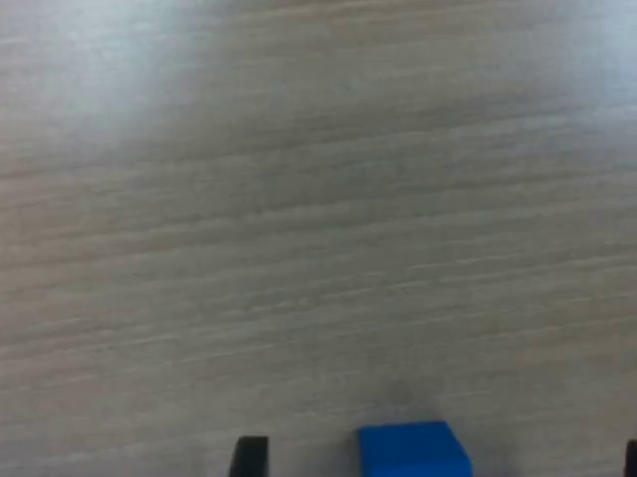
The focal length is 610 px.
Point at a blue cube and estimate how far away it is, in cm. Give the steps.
Position in the image: (419, 449)
Endpoints: (360, 449), (463, 449)
Size in pixels = 463 - 360 = 103 px
Physical size ≈ 2.7 cm
Distance from the camera = focal length · physical size / size in pixels = 610 · 2.7 / 103 = 16.0 cm
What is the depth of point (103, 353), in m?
0.17
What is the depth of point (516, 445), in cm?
17.9
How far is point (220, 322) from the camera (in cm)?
17.3
